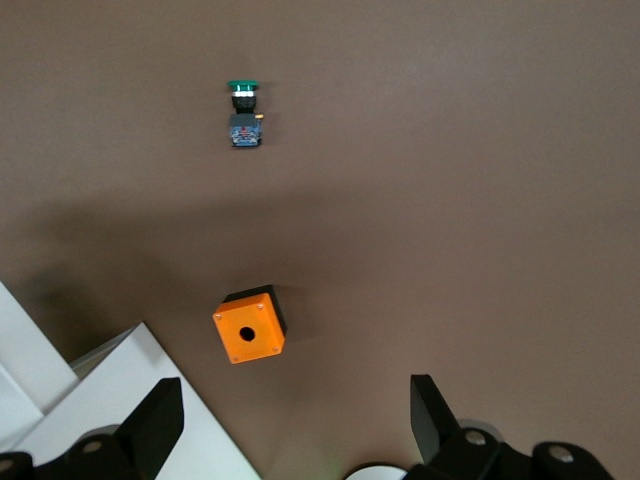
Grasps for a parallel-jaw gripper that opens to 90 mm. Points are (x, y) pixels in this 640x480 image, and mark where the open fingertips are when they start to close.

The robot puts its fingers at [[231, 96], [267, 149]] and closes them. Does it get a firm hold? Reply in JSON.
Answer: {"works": false, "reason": "blocked"}

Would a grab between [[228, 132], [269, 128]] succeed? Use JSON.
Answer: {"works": true}

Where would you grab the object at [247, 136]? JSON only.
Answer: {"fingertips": [[227, 130], [269, 130]]}

